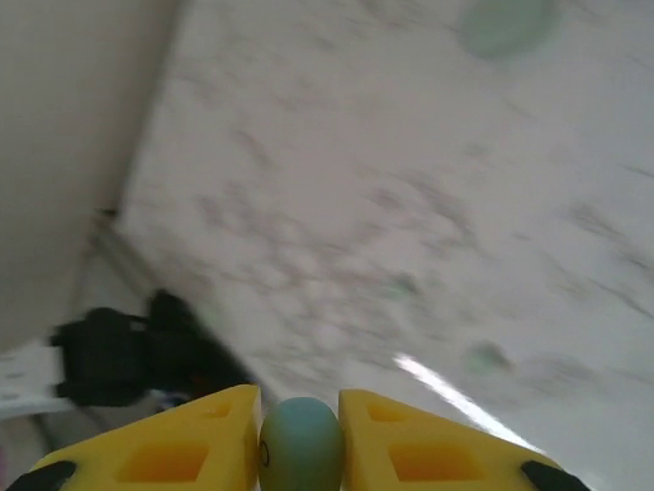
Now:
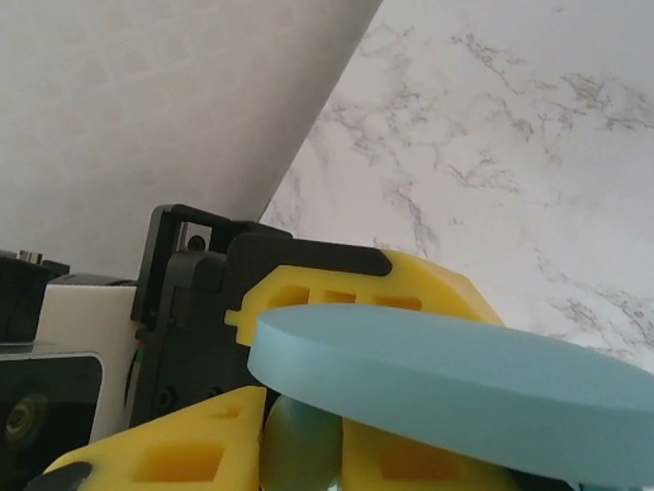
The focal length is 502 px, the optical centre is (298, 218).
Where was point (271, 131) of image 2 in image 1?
[125, 100]
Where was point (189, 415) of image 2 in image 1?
on the gripper
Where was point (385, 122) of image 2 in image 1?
[220, 68]
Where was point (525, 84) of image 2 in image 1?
[324, 7]
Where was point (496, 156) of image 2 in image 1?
[310, 78]
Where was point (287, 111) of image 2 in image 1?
[136, 77]
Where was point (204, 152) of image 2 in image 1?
[57, 130]
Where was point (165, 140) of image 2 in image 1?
[10, 122]
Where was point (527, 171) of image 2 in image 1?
[335, 86]
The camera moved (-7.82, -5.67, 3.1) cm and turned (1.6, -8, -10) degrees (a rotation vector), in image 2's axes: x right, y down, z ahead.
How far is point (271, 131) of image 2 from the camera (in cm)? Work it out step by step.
In image 1: (125, 100)
Lens distortion: small
Without the rotation = (125, 100) rotated by (-1.6, 8, 10) degrees = (221, 97)
Disparity in x = 221 - 271 = -50 px
Pixels from centre = 221 - 298 = -77 px
Depth = (focal length * move right - pixels from centre * move ahead) / disparity = (502 * (-7.82) - (-77) * 3.1) / (-50) = (-3925.64 - (-238.7)) / (-50) = -3686.94 / (-50) = 73.7 cm
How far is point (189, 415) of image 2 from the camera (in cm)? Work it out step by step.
In image 1: it moves with the camera, so can't triangulate
Depth by eye ~ 7.7 cm
